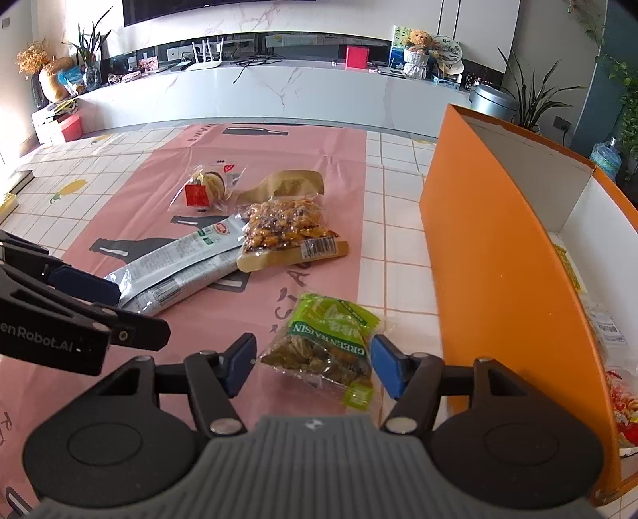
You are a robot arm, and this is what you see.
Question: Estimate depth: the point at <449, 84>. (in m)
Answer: It's 1.322 m away.

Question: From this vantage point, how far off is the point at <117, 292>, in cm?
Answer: Maybe 18.3 cm.

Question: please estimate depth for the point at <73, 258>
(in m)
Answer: Its depth is about 0.225 m.

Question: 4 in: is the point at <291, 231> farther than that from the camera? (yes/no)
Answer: Yes.

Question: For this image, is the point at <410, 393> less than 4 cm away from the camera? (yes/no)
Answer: No.

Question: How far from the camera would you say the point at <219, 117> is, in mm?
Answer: Estimated at 1482 mm.

